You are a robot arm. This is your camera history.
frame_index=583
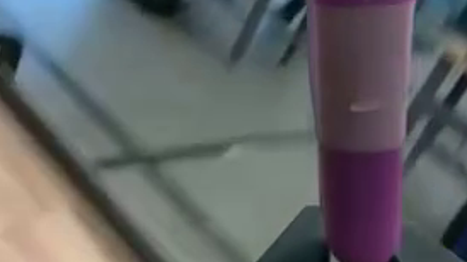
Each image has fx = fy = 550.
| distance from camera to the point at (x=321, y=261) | 7.9 centimetres |
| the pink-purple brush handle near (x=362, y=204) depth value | 7.5 centimetres |
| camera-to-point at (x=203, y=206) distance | 237.3 centimetres |
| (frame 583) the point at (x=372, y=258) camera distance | 8.0 centimetres |
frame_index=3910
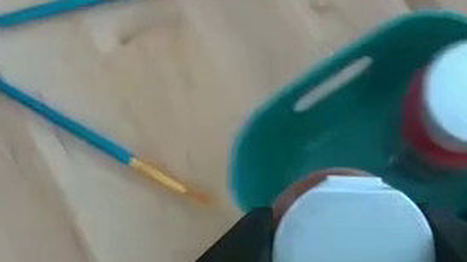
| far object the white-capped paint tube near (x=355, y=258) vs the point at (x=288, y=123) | the point at (x=288, y=123) |
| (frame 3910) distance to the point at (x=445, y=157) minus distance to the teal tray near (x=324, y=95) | -5.3 centimetres |
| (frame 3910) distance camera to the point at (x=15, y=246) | 26.2 centimetres |
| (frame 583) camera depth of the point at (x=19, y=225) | 53.0 centimetres |
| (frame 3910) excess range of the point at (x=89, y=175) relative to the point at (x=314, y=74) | 7.5 centimetres |
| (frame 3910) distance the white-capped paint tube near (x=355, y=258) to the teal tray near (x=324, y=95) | 11.9 centimetres |
